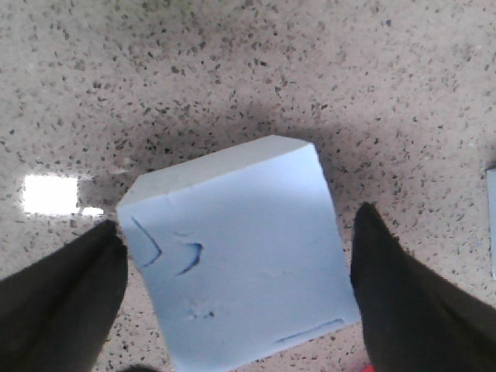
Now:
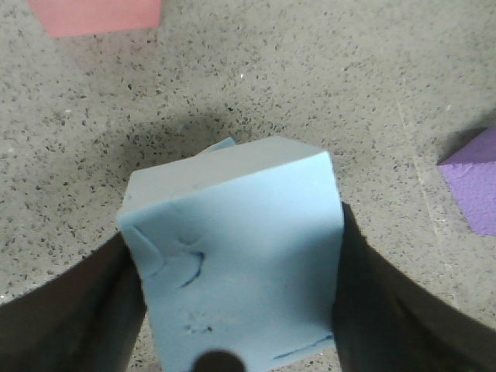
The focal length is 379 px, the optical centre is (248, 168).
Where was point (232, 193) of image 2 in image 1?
moved
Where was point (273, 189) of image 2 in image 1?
moved
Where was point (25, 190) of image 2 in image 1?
[404, 116]
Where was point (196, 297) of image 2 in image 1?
moved
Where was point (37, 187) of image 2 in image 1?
[415, 119]
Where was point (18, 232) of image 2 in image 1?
[378, 159]
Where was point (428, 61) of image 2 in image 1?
out of view
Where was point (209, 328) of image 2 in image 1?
moved
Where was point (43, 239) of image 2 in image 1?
[394, 176]
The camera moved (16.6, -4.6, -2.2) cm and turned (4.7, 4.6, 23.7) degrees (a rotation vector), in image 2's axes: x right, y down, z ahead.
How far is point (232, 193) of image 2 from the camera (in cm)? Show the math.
Match in image 1: it moved, so can't triangulate
Depth by eye ≈ 9.9 cm
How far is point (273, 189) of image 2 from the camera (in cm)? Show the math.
Match in image 1: it moved, so can't triangulate
Depth by eye ≈ 10.1 cm
